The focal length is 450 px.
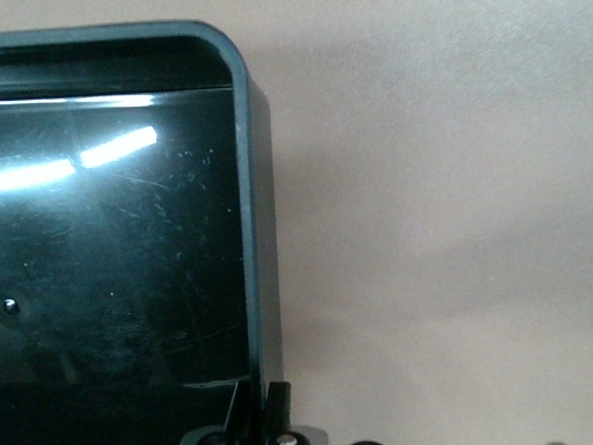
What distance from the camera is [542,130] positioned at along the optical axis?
206mm

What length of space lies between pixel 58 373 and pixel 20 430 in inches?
1.78

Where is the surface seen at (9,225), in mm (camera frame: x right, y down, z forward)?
(-144, 2, 222)

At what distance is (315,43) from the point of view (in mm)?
205

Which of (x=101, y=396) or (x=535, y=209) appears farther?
(x=101, y=396)

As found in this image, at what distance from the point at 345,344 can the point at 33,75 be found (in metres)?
0.19

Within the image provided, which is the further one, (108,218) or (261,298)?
(108,218)

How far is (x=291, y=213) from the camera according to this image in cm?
22.2

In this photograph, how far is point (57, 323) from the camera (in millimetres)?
234

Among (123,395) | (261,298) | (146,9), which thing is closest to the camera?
(261,298)

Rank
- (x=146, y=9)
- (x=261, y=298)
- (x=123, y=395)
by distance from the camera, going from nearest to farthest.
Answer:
(x=261, y=298) < (x=146, y=9) < (x=123, y=395)

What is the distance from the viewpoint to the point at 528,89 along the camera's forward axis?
0.20 metres

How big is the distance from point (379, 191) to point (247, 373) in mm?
117

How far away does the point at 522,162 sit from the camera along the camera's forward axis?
8.28 inches

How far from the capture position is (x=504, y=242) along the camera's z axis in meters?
0.22

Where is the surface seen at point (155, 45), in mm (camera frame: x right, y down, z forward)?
(-38, -48, 124)

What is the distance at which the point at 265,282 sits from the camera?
0.14 meters

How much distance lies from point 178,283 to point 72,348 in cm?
7.2

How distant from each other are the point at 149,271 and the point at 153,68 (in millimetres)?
105

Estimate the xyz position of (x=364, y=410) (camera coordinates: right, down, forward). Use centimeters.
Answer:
(3.8, 10.6, 24.8)

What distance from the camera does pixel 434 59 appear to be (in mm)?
203

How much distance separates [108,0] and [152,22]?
0.388ft

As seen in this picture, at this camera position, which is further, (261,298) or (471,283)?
(471,283)
